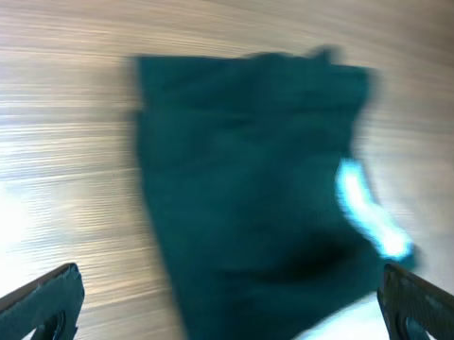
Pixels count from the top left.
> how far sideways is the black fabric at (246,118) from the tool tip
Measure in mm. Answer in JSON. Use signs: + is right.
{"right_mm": 14}
